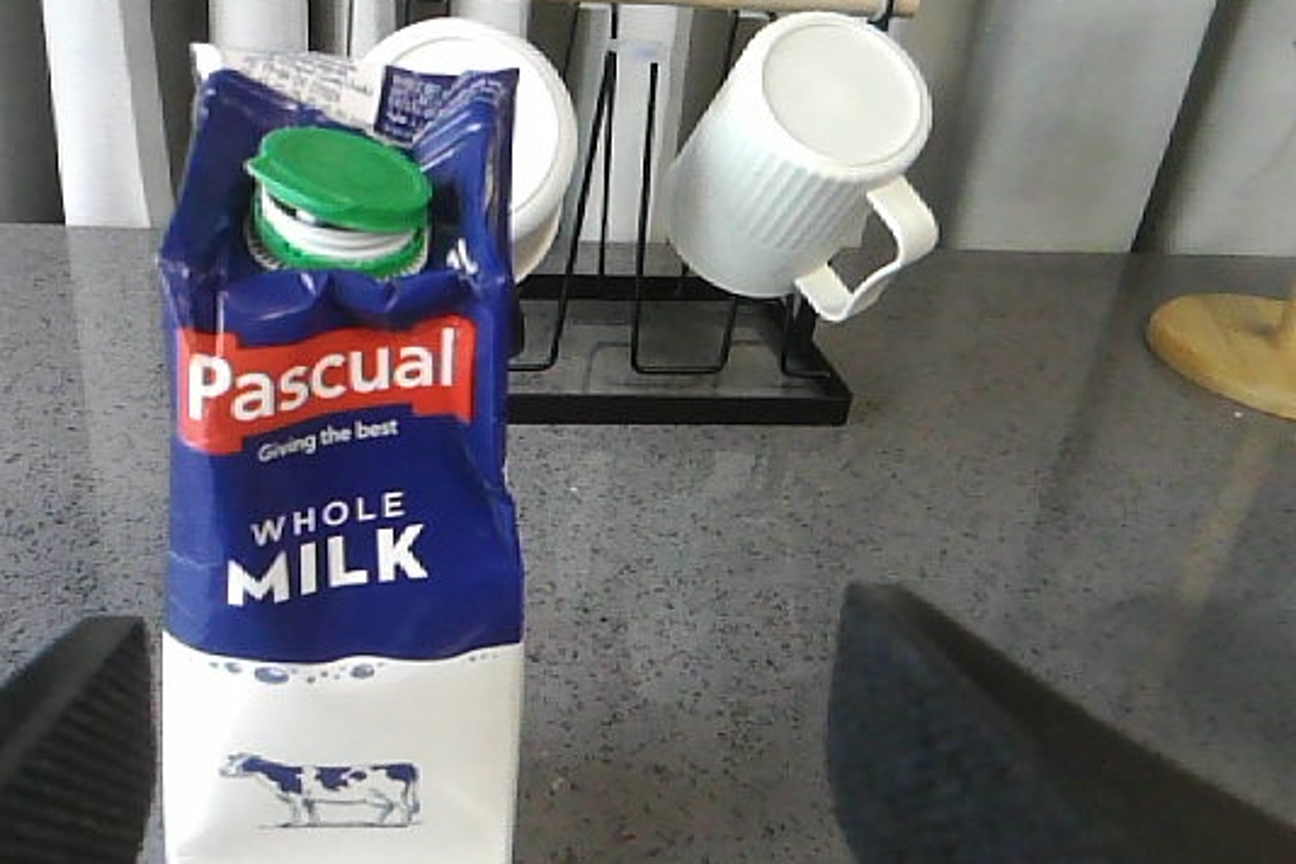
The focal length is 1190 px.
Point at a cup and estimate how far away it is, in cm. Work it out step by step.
Position in the image: (814, 127)
Endpoints: (746, 295), (899, 50)
Size in the image = sqrt((899 - 746)**2 + (295 - 50)**2) = 289 px
Actual size ~ 11.4 cm
Depth = focal length * actual size / size in the image = 1190 * 11.4 / 289 = 46.9 cm
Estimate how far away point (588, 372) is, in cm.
54.0
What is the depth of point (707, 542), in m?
0.438
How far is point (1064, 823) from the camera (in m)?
0.075
